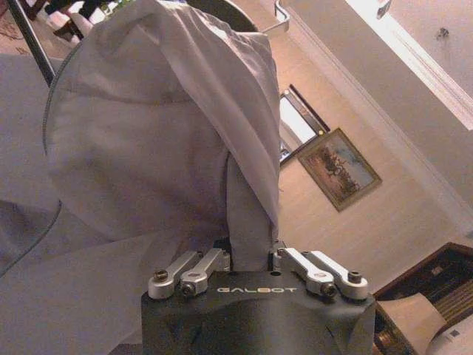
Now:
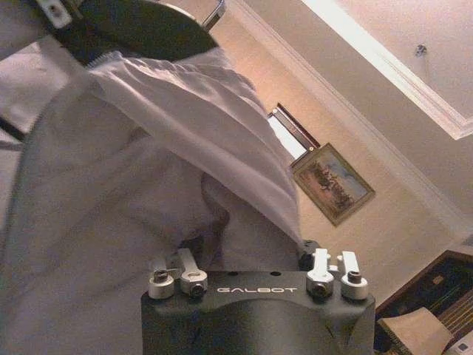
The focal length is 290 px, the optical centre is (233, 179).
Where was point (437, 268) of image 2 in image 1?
[437, 259]
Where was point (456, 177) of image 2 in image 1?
[466, 169]
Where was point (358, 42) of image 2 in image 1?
[377, 23]
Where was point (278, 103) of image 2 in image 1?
[290, 84]
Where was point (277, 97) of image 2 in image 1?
[290, 79]
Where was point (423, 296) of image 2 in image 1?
[421, 284]
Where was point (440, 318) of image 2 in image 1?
[436, 305]
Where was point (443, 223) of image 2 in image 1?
[447, 215]
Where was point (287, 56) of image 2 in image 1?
[302, 36]
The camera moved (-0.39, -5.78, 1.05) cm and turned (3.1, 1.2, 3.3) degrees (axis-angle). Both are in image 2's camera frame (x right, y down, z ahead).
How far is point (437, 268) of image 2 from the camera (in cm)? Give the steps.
In image 1: (437, 259)
Lens distortion: small
Without the rotation = (437, 259) rotated by (-3.1, -1.2, -3.3) degrees = (436, 263)
Shift in y = 263 − 268 = -5 px, too small to triangulate
Depth ≈ 313.0 cm
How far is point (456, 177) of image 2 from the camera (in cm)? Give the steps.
In image 1: (466, 169)
Lens distortion: small
Without the rotation = (466, 169) rotated by (-3.1, -1.2, -3.3) degrees = (455, 172)
Shift in y = 172 − 177 = -5 px, too small to triangulate
Depth ≈ 286.5 cm
